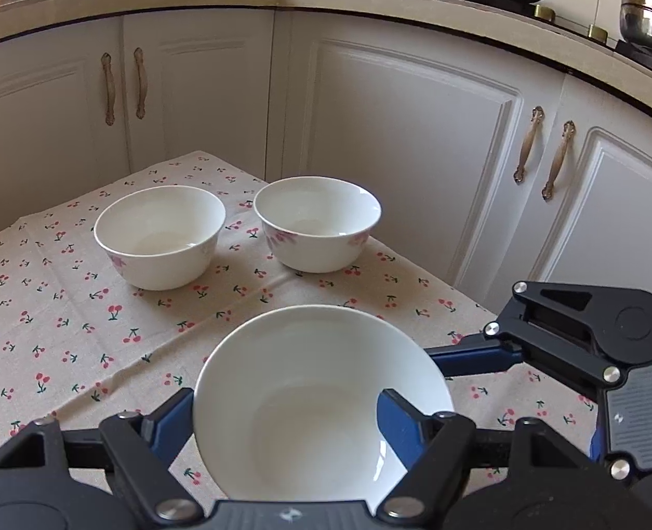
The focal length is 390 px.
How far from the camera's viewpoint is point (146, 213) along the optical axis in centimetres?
32.7

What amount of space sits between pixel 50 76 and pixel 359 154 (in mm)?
631

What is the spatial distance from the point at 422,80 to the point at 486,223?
0.944ft

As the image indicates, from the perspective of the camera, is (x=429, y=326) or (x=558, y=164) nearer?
(x=429, y=326)

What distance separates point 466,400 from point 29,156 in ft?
2.36

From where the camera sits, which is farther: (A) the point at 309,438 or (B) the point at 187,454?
(B) the point at 187,454

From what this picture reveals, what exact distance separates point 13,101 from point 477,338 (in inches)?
27.63

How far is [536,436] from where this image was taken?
8.4 cm

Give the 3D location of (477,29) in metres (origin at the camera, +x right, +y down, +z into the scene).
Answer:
(0.241, -0.370, 0.489)

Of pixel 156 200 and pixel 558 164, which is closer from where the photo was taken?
pixel 156 200

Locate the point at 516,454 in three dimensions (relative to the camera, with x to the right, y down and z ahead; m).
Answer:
(0.046, 0.043, 0.075)

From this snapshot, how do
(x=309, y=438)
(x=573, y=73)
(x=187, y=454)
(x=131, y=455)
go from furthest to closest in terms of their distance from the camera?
(x=573, y=73)
(x=187, y=454)
(x=309, y=438)
(x=131, y=455)

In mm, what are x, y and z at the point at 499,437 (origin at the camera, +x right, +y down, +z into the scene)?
(48, 45, 89)

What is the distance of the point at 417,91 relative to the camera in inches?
26.05

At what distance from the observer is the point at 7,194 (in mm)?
497

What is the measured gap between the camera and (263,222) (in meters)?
0.31

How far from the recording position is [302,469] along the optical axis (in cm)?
14.7

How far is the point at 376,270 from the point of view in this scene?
357 millimetres

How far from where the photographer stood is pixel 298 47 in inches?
30.75

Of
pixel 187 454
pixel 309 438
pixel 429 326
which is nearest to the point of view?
pixel 309 438

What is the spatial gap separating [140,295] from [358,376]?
20.8 cm

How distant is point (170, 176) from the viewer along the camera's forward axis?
1.519 feet

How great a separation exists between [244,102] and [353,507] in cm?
91.6
